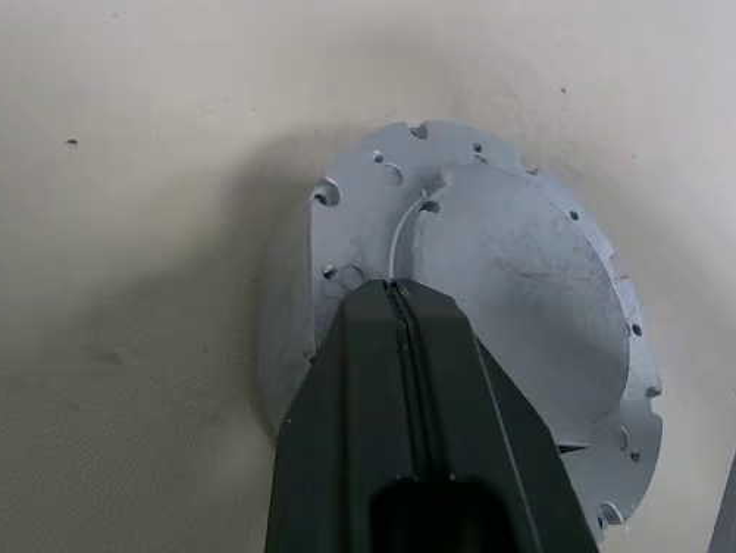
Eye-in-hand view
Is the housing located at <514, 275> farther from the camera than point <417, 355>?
Yes
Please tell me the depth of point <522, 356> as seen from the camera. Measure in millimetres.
113mm
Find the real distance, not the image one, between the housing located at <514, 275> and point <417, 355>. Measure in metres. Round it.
0.05m
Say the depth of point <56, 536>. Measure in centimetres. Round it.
9cm
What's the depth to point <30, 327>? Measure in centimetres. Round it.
10cm
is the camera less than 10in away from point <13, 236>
Yes
